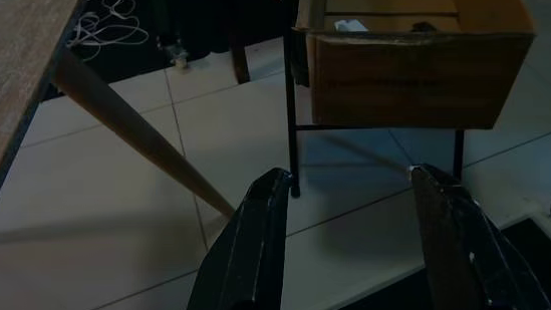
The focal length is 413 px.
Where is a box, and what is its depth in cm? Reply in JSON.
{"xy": [413, 65], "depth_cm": 53.7}
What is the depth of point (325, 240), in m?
0.904
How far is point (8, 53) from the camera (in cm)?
29.3
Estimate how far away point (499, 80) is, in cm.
54.8
